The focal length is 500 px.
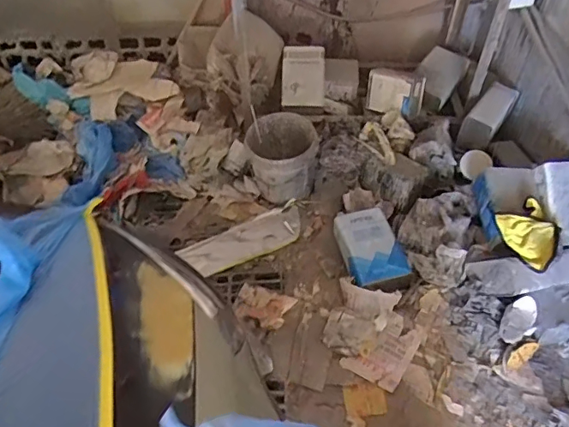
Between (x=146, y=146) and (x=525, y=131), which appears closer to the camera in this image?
(x=525, y=131)

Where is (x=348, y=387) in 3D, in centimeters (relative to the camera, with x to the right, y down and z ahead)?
(18.9, 51.5, 148.1)

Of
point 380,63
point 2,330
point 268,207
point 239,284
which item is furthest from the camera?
point 380,63

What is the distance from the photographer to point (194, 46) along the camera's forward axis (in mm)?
2336

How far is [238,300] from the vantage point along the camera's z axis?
165.0 cm

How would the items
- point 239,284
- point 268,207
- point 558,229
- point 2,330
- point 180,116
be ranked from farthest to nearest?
point 180,116 → point 268,207 → point 239,284 → point 558,229 → point 2,330

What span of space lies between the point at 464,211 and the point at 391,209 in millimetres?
254

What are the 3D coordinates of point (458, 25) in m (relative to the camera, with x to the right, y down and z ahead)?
(0.797, -0.860, 2.280)

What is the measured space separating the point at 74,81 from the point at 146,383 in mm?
2038

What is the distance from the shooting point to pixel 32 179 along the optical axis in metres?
2.28

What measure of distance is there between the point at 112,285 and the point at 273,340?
843 mm

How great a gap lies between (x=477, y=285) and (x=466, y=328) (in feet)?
0.47

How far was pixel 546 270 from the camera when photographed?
1415mm

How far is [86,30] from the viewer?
7.552 ft

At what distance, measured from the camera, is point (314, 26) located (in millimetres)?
2330

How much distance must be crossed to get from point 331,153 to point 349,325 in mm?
681

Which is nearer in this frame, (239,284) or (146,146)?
(239,284)

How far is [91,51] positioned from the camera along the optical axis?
7.781 ft

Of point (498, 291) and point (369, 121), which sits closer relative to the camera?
point (498, 291)

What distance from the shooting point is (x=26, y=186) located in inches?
89.19

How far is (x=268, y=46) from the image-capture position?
2.11 meters

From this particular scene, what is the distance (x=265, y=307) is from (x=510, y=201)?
0.86m

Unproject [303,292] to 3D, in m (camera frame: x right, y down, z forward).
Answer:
(0.065, 0.267, 1.682)
